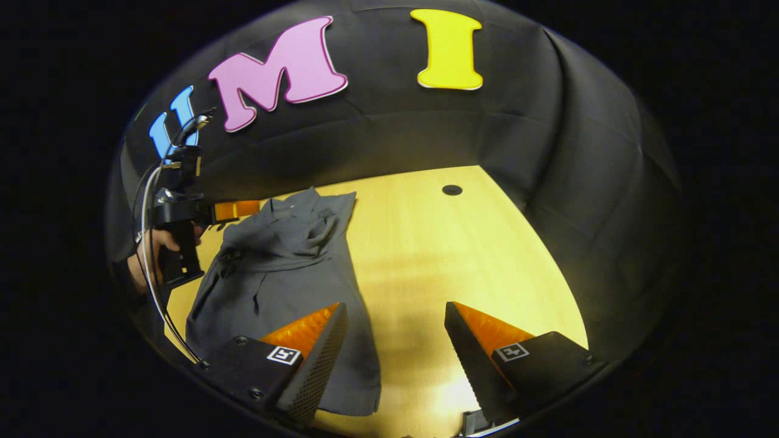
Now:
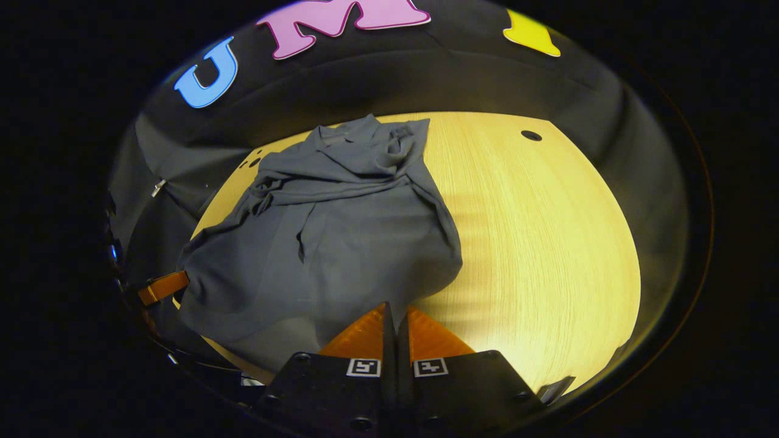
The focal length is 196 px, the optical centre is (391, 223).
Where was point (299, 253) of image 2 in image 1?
[255, 310]
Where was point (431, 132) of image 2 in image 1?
[357, 204]
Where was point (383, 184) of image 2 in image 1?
[311, 260]
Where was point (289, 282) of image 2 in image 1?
[251, 332]
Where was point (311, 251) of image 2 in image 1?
[263, 309]
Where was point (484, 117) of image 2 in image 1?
[410, 178]
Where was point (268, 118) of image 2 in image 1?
[230, 186]
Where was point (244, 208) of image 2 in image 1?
[214, 272]
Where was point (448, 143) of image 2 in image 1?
[370, 214]
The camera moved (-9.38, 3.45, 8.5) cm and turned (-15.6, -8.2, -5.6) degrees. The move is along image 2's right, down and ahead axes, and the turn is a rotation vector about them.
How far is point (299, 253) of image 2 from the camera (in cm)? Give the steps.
Match in image 1: (255, 310)
Lens distortion: too large to triangulate
Depth by eye ≈ 26.1 cm
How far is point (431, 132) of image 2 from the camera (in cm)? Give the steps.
Match in image 1: (357, 204)
Lens distortion: too large to triangulate
Depth by eye ≈ 40.0 cm
